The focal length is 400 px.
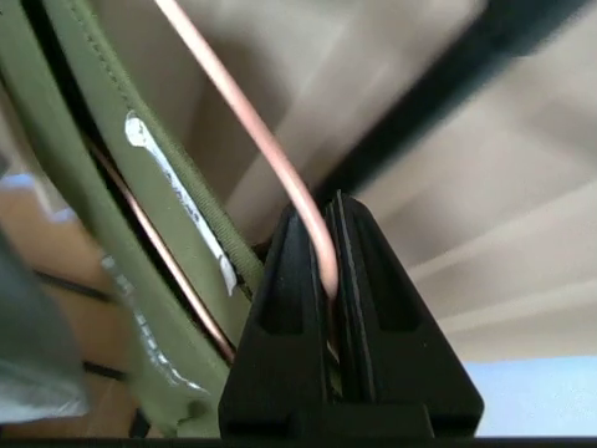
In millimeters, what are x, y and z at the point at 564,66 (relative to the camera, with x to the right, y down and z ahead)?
(254, -150, 386)

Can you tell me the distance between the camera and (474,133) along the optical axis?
19.33 inches

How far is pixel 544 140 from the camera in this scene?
0.475 m

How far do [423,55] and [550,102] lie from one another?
0.150 meters

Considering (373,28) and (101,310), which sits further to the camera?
(101,310)

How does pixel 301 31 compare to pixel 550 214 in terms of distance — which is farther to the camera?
pixel 550 214

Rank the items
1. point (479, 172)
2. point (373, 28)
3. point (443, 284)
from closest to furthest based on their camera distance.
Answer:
point (373, 28), point (479, 172), point (443, 284)

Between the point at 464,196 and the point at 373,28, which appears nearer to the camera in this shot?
the point at 373,28

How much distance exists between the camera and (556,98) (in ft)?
1.386

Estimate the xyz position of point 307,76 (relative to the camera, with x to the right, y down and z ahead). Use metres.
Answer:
(0.011, -0.167, 0.460)

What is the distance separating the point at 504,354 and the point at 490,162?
2.051ft

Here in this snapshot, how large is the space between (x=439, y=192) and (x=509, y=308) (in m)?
0.335

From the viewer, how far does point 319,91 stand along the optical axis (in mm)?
478

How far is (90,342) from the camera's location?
942 millimetres

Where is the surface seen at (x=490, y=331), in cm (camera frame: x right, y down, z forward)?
(42.5, 23.8, 89.4)

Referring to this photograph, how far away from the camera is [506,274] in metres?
0.703

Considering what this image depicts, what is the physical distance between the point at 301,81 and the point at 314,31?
7.3 centimetres

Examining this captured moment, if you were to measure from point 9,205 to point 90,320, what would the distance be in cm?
34.9

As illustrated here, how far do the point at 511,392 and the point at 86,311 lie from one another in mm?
1014

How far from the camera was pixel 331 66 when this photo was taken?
43.8cm

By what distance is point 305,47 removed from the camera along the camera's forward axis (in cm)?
42.5

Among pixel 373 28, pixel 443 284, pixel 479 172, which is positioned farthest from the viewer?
pixel 443 284

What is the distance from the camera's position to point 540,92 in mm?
420
